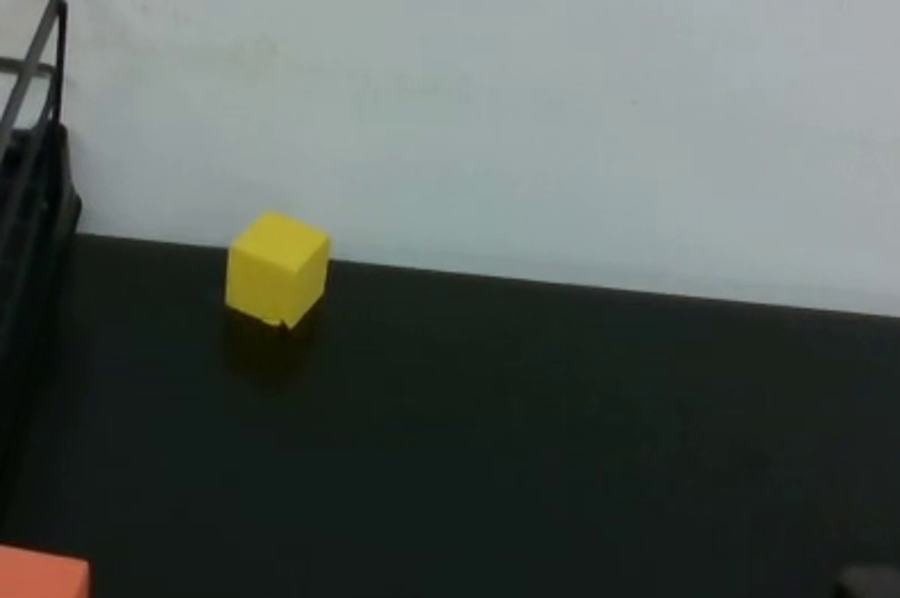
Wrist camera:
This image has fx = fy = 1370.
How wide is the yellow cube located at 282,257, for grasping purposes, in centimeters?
roughly 4.9 centimeters
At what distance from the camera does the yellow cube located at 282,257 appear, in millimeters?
roughly 640 millimeters
